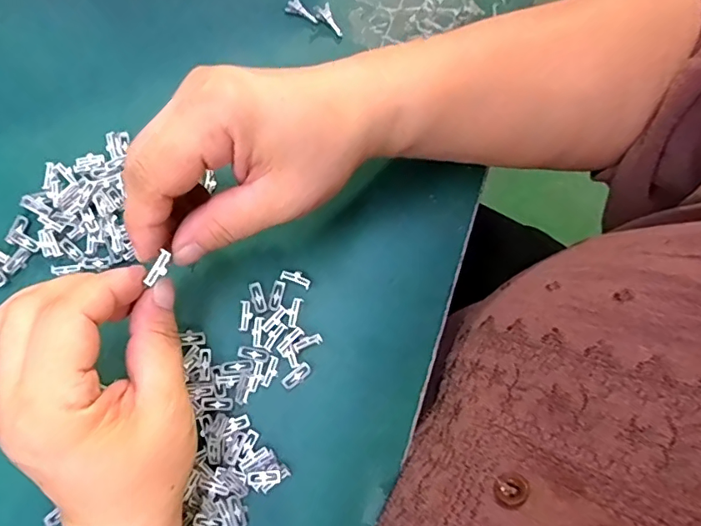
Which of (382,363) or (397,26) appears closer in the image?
(382,363)

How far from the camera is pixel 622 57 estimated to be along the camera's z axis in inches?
10.19

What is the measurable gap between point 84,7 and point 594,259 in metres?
0.323

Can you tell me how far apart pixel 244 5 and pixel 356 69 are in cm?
14.0

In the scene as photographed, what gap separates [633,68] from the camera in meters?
0.260

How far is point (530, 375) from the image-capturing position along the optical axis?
0.748 ft

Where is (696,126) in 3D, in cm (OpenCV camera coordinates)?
(15.6, -6.2, 25.3)

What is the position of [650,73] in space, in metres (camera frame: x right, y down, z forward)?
(0.141, -0.090, 0.262)

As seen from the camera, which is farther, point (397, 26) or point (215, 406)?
point (397, 26)

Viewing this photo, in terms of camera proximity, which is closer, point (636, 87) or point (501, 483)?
point (501, 483)

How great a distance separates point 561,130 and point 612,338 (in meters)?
0.105

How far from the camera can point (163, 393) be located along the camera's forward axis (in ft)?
0.627

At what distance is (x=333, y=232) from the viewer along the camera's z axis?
288 millimetres

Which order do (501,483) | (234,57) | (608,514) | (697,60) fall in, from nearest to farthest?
1. (608,514)
2. (501,483)
3. (697,60)
4. (234,57)

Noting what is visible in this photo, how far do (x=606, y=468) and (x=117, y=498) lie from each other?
17.8cm

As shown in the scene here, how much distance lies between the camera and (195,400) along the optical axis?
252 mm

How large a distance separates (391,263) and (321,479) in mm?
120

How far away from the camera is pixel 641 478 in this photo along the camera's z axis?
0.184m

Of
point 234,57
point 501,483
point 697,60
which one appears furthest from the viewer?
point 234,57

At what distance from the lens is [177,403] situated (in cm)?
19.4

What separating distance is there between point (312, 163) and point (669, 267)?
0.479 ft

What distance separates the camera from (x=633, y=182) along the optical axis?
287mm

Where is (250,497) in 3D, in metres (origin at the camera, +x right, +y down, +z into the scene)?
(-0.051, 0.119, 0.249)
